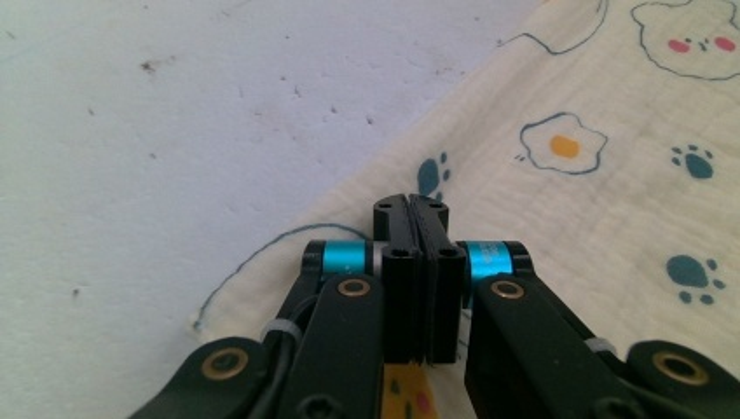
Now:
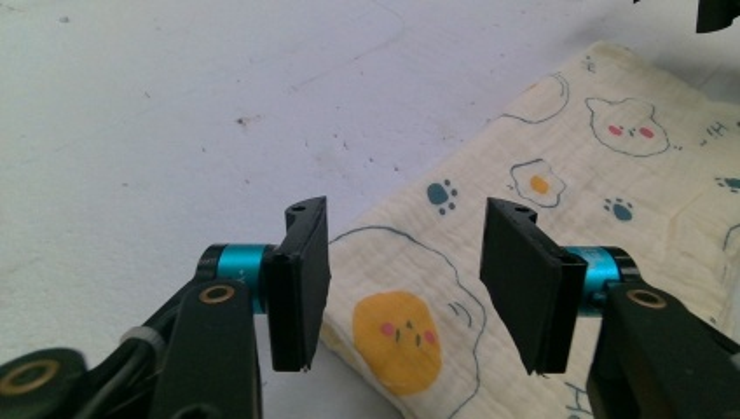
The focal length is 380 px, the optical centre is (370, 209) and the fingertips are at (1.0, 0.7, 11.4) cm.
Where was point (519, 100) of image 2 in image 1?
[541, 14]
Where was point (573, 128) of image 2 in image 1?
[614, 53]
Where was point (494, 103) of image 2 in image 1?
[508, 16]
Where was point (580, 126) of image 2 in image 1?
[624, 49]
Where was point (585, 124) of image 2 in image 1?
[632, 45]
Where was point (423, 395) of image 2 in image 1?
out of view
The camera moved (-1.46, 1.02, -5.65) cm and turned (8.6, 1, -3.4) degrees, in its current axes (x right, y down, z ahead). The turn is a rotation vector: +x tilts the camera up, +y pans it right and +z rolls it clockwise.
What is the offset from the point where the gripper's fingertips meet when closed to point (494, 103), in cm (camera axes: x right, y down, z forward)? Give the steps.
Same point in image 1: (508, 16)
Lens distortion: small
Corrected for the turn = (508, 16) rotated by (-8.6, -1, 3.4) degrees = (501, 92)
Shift in y = 92 − 103 = -11 px
Pixels from centre = 92 − 209 = -117 px
Depth = (focal length × move down − pixels from centre × move ahead) ÷ shift = (380 × 1.02 − (-117) × (-5.65)) ÷ (-11) = (387.6 − 661.05) ÷ (-11) = -273.45 ÷ (-11) = 24.9 cm
Right of the camera = (x − centre x) × depth ÷ focal length = (494 − 370) × 24.9 ÷ 380 = 8.1 cm
Down from the camera = (y − centre y) × depth ÷ focal length = (103 − 209) × 24.9 ÷ 380 = -6.9 cm
From the fingertips = (right, down, depth) − fingertips = (8.1, -6.9, 24.9) − (1.0, 0.7, 11.4) = (7.1, -7.6, 13.5) cm
Between the fingers? no
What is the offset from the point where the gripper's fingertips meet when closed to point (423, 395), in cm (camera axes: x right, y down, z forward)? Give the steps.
Same point in image 1: out of view, so can't triangulate
Estimated depth ≈ 12.5 cm
Right of the camera = (x − centre x) × depth ÷ focal length = (423 − 370) × 12.5 ÷ 380 = 1.7 cm
Down from the camera = (y − centre y) × depth ÷ focal length = (395 − 209) × 12.5 ÷ 380 = 6.1 cm
From the fingertips = (right, down, depth) − fingertips = (1.7, 6.1, 12.5) − (1.0, 0.7, 11.4) = (0.7, 5.4, 1.1) cm
Between the fingers? no
